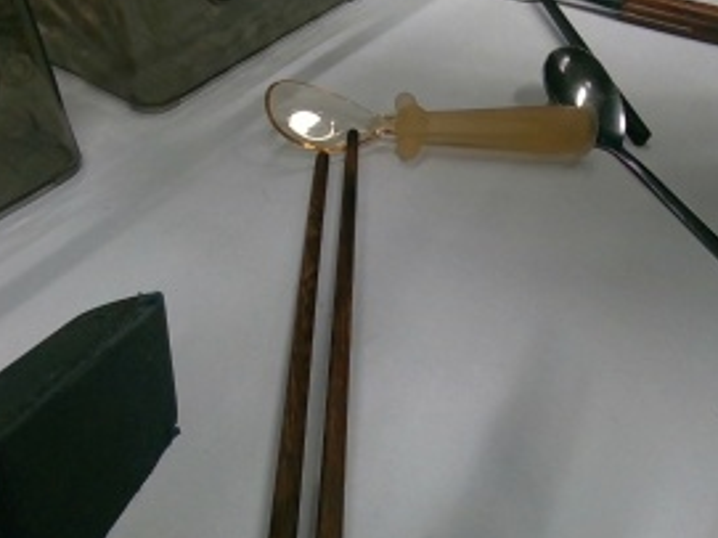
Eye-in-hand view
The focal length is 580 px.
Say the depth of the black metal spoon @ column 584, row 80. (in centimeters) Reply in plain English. 23.9 cm, roughly.
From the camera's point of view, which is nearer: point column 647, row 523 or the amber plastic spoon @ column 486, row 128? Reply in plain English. Should be point column 647, row 523.
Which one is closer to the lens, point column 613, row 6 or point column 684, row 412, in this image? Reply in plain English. It's point column 684, row 412.
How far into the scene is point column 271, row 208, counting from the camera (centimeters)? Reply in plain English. The camera is 20.0 cm from point column 271, row 208.
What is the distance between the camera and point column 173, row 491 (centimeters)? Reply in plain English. The camera is 13.7 cm from point column 173, row 491.
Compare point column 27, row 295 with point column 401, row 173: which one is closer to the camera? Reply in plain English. Point column 27, row 295, it seems.
